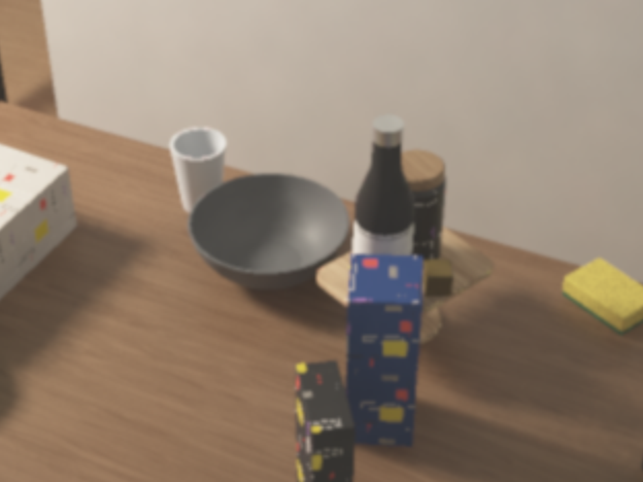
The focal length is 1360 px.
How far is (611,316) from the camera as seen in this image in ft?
5.046

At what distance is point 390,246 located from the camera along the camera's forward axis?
137.7 cm

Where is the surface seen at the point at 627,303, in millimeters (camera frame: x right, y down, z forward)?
(343, 71, 1540)

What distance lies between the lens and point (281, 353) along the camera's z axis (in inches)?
59.62

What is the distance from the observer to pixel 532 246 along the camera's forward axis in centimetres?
183.4

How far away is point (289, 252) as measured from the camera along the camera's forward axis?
5.399ft

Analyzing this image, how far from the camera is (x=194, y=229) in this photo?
5.268ft

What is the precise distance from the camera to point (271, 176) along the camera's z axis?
166.7 centimetres

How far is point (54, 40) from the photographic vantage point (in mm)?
1995

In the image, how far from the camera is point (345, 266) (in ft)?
4.954

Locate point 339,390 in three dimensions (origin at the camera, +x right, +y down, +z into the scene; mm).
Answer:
(16, 136, 1231)

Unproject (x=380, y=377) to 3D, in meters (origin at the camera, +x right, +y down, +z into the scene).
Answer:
(0.058, 0.136, 1.346)
